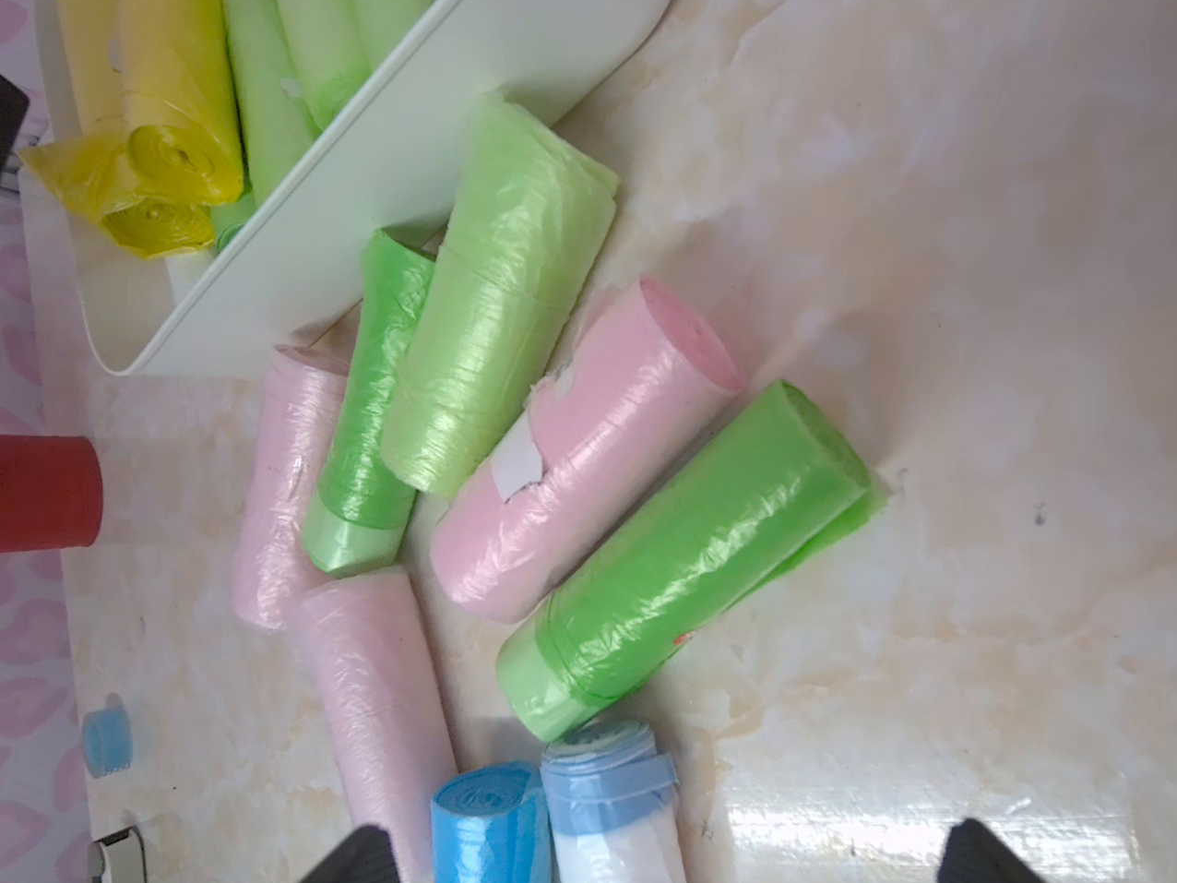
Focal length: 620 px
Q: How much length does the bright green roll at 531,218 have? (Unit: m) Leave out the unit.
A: 0.133
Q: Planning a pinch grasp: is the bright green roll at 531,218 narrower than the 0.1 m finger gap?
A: yep
